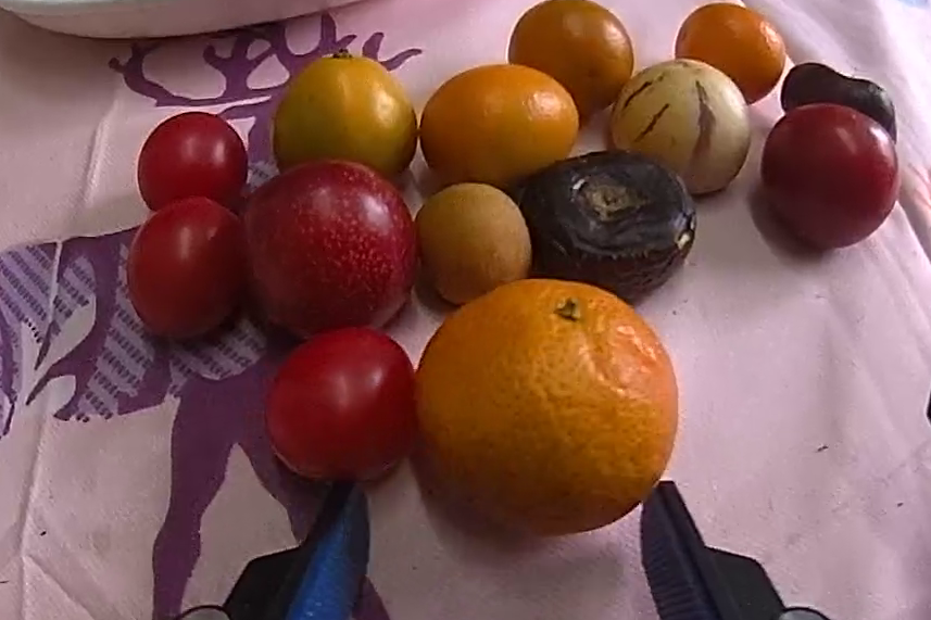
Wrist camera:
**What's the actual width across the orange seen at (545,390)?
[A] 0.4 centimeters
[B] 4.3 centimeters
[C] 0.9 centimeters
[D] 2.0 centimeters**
[B]

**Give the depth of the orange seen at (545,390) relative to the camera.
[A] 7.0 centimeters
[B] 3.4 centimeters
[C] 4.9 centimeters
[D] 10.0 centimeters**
[D]

